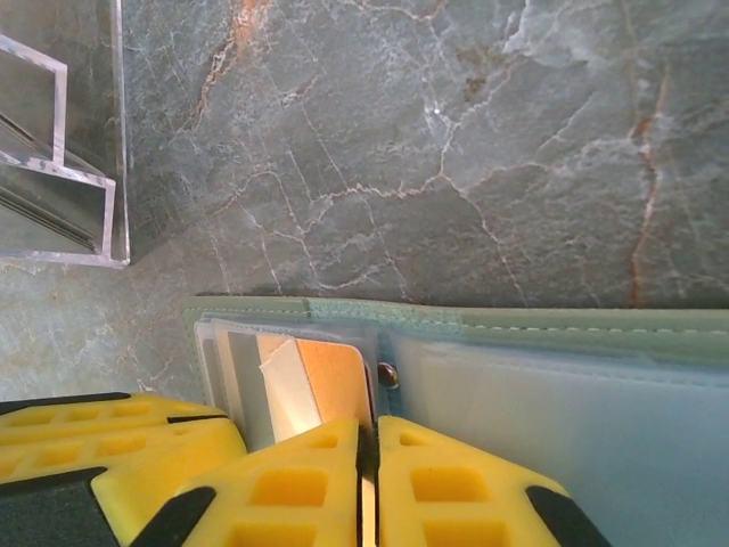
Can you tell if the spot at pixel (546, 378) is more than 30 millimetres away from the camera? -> Yes.
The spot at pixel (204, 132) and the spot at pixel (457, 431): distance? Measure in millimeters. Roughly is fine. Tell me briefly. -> Estimated: 97 millimetres.
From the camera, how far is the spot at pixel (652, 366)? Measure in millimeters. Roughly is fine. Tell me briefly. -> Maybe 66 millimetres.
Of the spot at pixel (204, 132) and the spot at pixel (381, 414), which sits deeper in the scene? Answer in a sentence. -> The farther one is the spot at pixel (204, 132).
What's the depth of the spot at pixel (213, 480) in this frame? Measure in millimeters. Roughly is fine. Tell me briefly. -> Maybe 65 millimetres.
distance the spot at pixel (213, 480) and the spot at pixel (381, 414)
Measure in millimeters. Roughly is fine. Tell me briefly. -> Approximately 40 millimetres.
